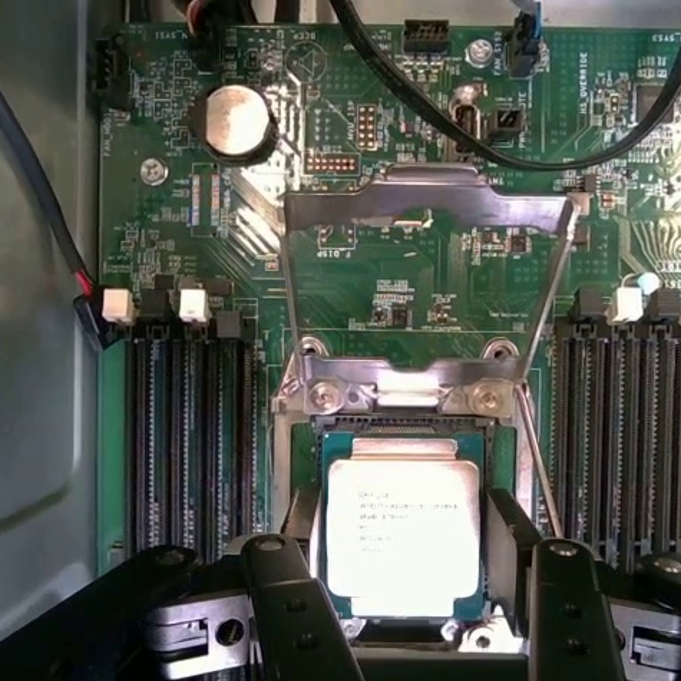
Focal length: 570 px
What would you say the width of the round coin battery @ 234,121 is? -> Something like 2cm.
Compare the depth of the cpu @ 403,535 and the green motherboard @ 374,301; which is closer to the camera? -> It looks like the cpu is nearer.
